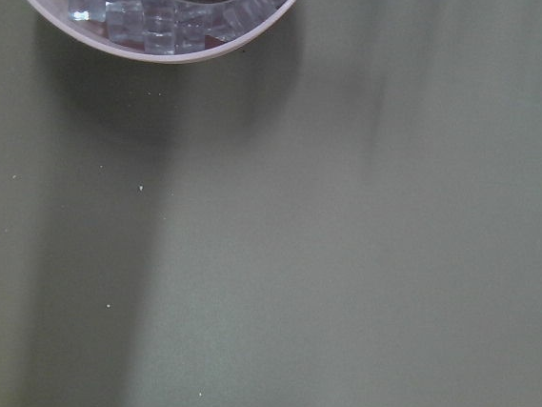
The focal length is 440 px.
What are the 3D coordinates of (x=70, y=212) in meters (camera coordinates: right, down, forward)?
(-0.157, 0.007, 0.345)

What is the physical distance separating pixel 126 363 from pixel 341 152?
244 mm

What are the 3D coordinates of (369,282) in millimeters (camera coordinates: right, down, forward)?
(81, 65, 364)

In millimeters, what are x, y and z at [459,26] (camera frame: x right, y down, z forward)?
(150, -141, 352)

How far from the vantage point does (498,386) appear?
377 millimetres

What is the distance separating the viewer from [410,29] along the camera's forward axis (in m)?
0.350

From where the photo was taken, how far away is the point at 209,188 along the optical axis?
350 mm

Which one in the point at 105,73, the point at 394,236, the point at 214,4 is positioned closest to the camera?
the point at 214,4

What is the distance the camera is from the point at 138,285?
1.157 ft

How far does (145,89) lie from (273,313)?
0.674 feet

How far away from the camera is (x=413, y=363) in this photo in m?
0.371

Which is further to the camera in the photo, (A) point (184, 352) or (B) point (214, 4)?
(A) point (184, 352)

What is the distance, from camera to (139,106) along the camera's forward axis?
34.2 centimetres

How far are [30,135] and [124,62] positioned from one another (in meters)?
0.092

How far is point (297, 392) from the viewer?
367 mm

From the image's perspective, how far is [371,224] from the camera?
360 millimetres

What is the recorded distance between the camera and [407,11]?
1.144 feet

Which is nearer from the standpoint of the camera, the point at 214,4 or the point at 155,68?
the point at 214,4

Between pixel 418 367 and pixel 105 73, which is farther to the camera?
pixel 418 367

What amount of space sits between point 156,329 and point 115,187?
11.9cm

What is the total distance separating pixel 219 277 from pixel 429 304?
175 mm

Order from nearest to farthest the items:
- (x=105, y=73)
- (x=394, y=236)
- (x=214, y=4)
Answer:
(x=214, y=4) < (x=105, y=73) < (x=394, y=236)

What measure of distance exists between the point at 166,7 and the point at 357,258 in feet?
0.771
